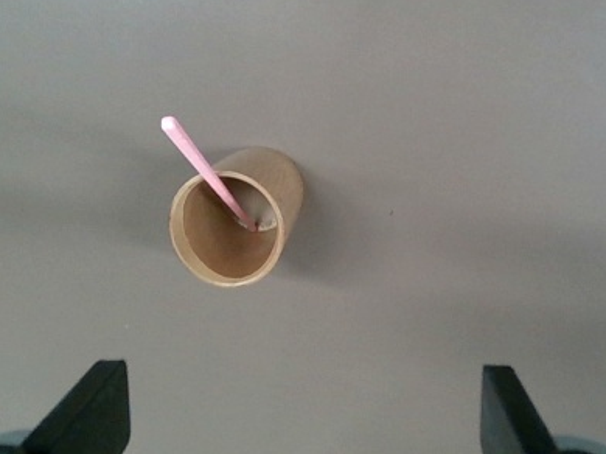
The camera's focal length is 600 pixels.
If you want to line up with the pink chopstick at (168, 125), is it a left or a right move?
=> left
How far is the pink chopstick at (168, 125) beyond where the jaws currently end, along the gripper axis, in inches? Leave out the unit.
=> 6.2
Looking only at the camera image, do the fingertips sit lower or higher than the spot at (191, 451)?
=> Higher
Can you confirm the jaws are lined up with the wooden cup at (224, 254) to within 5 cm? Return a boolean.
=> False
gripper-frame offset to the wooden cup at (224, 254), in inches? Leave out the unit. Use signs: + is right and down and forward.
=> -3.3, 1.9, 11.6
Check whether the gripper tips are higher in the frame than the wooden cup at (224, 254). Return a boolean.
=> False
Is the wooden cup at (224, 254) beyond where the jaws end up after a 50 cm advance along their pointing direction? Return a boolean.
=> False
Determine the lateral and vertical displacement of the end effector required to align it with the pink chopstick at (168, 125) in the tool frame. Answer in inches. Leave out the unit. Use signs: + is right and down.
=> -3.2, -2.4
